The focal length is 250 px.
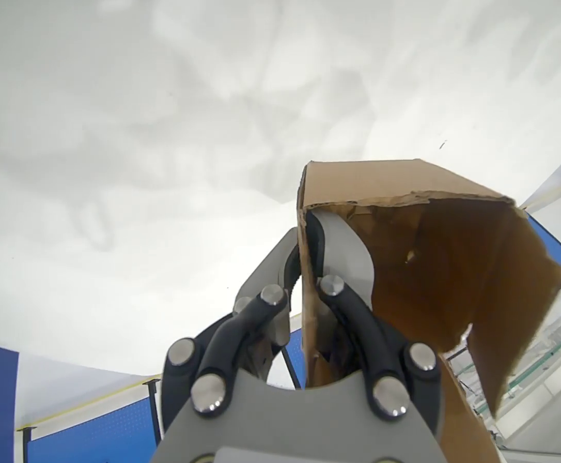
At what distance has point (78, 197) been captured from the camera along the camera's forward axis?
0.157 meters

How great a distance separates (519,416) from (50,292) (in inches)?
202.93

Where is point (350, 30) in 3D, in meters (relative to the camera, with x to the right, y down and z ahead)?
(0.041, -0.115, 0.135)

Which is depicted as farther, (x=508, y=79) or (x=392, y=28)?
(x=508, y=79)

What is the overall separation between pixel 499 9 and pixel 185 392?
280mm

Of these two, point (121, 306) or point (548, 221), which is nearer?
point (121, 306)

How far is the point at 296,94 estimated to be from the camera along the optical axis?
0.156 metres

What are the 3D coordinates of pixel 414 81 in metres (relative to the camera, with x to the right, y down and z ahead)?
(0.102, -0.114, 0.178)

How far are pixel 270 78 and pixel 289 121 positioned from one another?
33 mm

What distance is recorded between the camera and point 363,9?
0.421ft

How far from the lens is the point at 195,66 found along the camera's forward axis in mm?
125

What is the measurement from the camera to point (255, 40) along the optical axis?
12.5cm

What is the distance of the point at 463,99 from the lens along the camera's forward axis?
0.691 feet

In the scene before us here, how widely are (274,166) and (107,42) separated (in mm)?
122

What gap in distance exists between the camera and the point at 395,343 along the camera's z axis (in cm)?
7.3

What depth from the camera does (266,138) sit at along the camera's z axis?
0.174m

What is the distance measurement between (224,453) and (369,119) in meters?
0.213

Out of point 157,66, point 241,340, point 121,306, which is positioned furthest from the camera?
point 121,306

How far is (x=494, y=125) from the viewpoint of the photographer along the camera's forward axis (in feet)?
0.860

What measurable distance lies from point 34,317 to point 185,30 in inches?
10.91

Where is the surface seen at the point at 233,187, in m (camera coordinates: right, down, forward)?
(-0.035, -0.034, 0.199)

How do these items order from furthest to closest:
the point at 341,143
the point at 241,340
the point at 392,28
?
1. the point at 341,143
2. the point at 392,28
3. the point at 241,340

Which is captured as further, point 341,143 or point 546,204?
point 546,204
